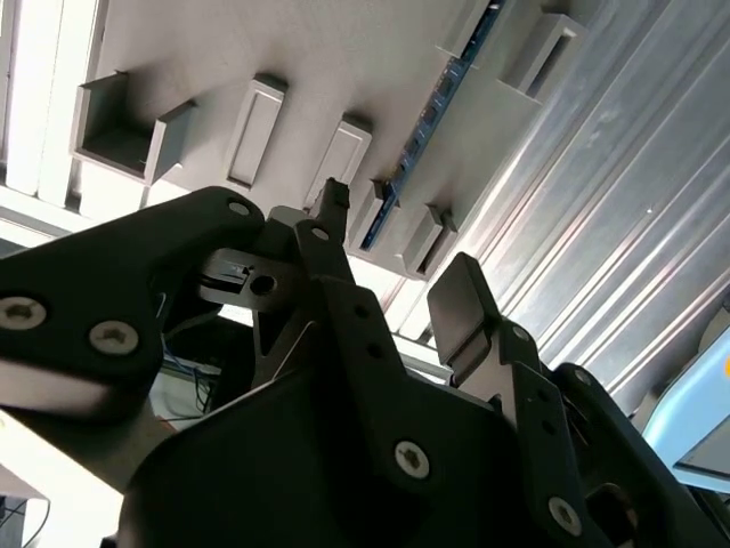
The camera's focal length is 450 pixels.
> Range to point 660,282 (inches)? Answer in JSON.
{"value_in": 11.9}
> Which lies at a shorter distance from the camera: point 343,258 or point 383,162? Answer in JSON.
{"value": "point 343,258"}
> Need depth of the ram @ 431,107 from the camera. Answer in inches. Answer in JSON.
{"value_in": 8.8}
